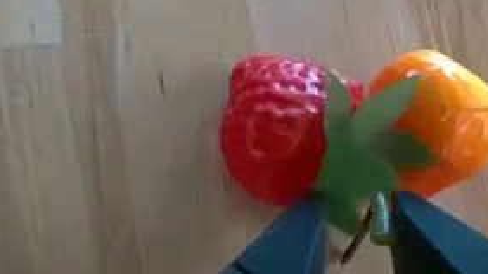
I want to know how far the red strawberry is from the camera.
11.4 cm

Give me the width of the red strawberry, please.
2.2 cm

Please tell me the depth of the small orange fruit as seen from the camera.
11.3 cm

Roughly how long would you say the red strawberry is?
3.2 cm

